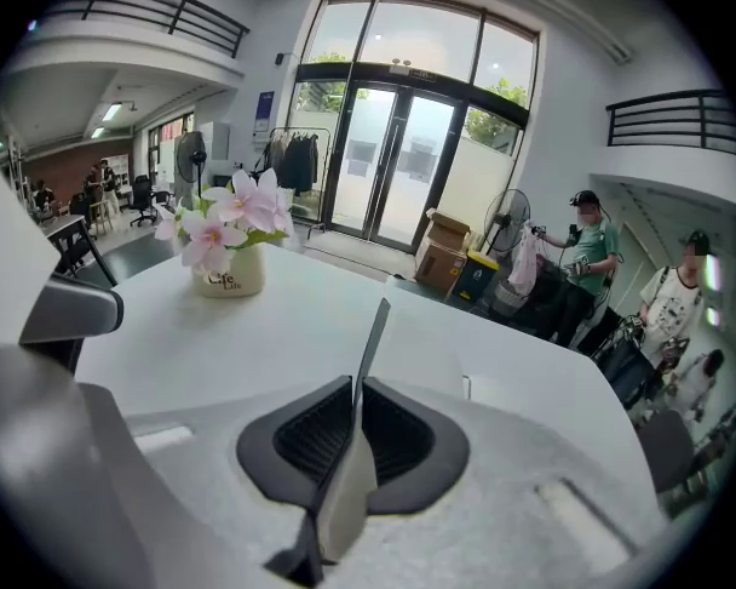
Is the spot at (515, 388) at a shallower depth than the spot at (316, 165)? Answer yes or no.
Yes
Is the spot at (484, 292) at a shallower depth than the spot at (383, 255)? Answer yes or no.
Yes
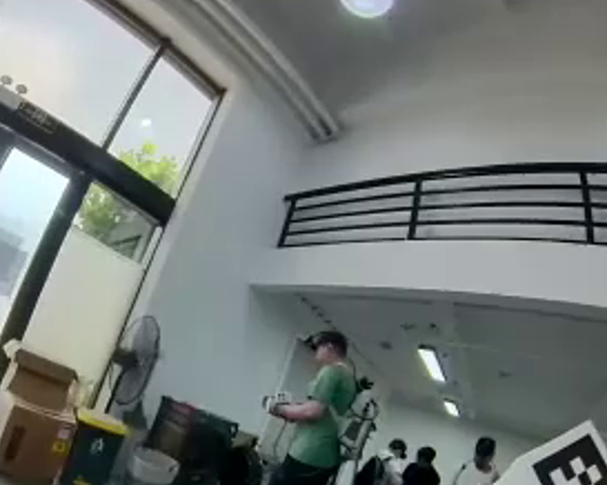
Is the spot at (154, 228) at a shallower depth than the spot at (83, 381)? Answer yes or no.
No
Is the spot at (16, 361) at a shallower depth than the spot at (330, 70)? Answer yes or no.
Yes
